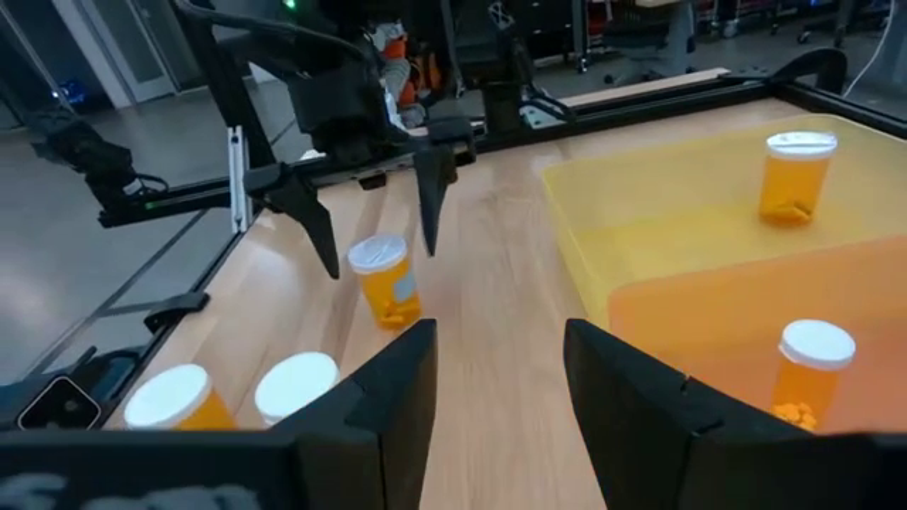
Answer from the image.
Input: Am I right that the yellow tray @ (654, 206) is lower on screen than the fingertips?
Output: no
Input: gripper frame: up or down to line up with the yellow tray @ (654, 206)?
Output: down
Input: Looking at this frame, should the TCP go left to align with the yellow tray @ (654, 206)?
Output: no
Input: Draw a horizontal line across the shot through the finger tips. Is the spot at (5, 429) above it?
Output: no
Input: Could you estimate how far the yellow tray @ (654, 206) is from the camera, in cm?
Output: 42.7
